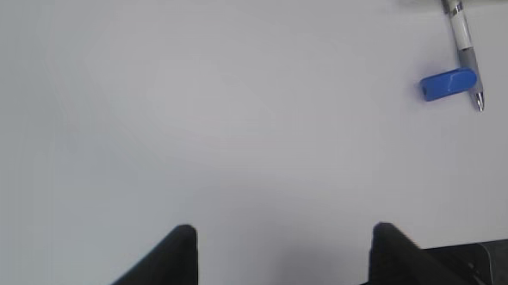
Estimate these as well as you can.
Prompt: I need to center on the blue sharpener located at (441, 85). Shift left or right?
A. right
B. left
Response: A.

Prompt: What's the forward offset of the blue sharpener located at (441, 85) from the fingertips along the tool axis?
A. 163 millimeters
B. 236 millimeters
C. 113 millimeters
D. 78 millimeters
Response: B.

